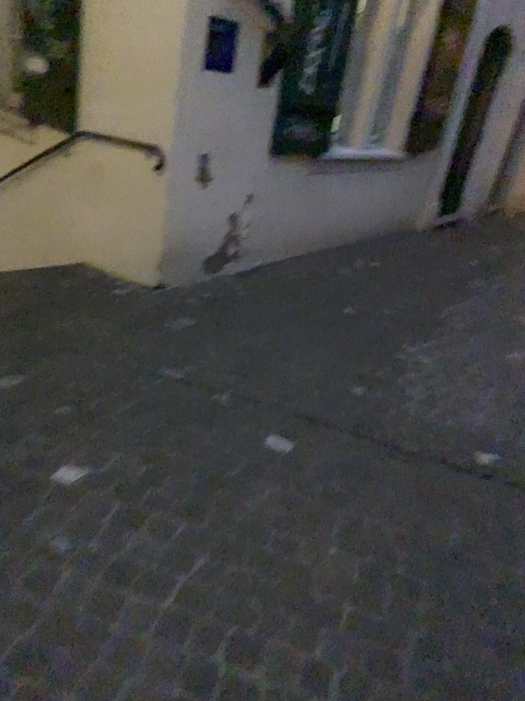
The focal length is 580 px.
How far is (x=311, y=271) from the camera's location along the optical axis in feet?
16.3

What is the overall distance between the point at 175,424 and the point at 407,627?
3.85ft

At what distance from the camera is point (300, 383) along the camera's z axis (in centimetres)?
301

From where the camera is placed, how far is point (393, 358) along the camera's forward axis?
360 centimetres

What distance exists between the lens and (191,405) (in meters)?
2.57

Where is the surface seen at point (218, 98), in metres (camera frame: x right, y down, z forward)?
(-0.27, -1.54, 3.65)

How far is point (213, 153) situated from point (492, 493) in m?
2.65

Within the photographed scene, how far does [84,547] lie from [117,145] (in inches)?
103

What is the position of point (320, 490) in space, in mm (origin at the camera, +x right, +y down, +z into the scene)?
(223, 562, 2205)

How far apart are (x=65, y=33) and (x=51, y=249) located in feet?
4.62

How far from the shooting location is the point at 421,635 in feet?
5.49

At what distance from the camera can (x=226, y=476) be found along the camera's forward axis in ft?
7.09

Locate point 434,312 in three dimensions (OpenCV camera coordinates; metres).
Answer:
(1.39, -0.25, 4.62)

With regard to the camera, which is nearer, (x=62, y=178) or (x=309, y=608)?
(x=309, y=608)

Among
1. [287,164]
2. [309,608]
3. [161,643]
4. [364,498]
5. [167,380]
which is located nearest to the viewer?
[161,643]

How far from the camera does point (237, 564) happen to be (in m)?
1.78

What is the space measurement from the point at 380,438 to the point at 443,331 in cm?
185

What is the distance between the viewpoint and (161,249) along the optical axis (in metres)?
3.65

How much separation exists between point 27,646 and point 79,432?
0.93m

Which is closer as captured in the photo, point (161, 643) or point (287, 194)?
point (161, 643)

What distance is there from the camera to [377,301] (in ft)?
15.0

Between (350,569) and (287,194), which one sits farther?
(287,194)

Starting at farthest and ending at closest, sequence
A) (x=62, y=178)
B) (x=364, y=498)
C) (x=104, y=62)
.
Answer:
(x=62, y=178)
(x=104, y=62)
(x=364, y=498)
